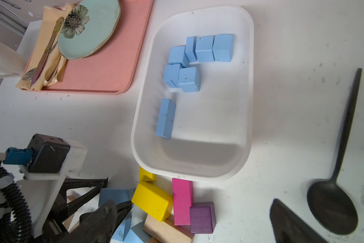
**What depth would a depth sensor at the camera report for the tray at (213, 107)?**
about 26.7 centimetres

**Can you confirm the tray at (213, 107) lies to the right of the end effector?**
yes

